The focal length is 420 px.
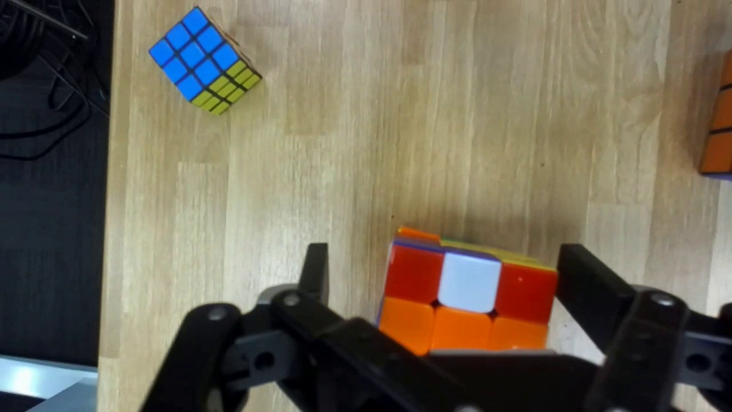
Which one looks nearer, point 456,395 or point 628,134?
point 456,395

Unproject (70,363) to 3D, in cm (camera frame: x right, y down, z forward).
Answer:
(-72.6, 38.1, 103.3)

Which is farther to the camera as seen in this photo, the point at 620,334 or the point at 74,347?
the point at 74,347

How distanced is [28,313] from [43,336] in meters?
0.067

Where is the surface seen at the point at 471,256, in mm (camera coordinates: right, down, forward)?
(32, 15, 129)

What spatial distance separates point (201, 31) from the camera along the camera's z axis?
0.543ft

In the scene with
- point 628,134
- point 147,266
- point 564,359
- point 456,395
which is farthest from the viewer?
point 147,266

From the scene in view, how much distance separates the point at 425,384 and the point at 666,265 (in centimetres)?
15.7

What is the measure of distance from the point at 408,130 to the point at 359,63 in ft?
0.122

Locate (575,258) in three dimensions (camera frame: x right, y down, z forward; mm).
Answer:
(73, 18, 147)

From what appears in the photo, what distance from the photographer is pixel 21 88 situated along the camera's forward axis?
994mm

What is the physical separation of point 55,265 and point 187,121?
1.075 metres

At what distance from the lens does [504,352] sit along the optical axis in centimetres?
9.8

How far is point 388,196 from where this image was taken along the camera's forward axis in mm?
190

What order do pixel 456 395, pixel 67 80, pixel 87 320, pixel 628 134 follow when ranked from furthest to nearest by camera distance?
pixel 87 320 > pixel 67 80 > pixel 628 134 > pixel 456 395

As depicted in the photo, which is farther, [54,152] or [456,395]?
[54,152]

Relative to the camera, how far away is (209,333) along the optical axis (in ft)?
0.327

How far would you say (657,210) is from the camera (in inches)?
7.08

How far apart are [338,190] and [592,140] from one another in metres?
0.113

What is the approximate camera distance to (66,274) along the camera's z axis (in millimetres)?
1018

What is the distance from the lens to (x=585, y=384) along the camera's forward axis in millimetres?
87

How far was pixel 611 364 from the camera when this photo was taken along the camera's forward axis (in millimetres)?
84

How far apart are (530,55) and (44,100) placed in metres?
1.172
